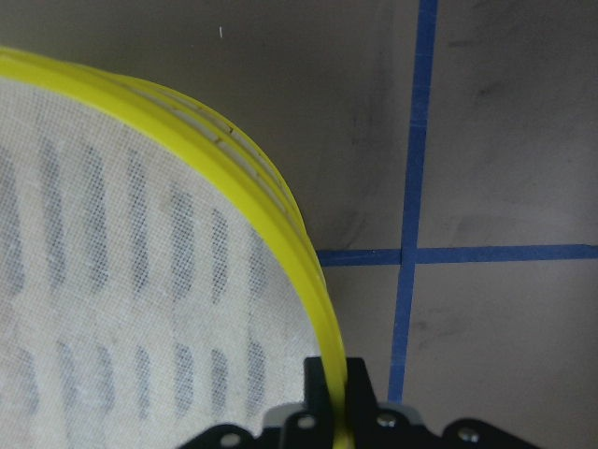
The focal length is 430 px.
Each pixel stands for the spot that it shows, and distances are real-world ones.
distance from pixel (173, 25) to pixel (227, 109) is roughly 4.7 cm
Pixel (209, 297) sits 15.5 cm from the camera.
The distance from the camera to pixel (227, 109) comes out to 22.5 cm.
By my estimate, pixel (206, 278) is 15.3 cm from the camera.
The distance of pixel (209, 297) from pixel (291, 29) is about 14.3 cm.
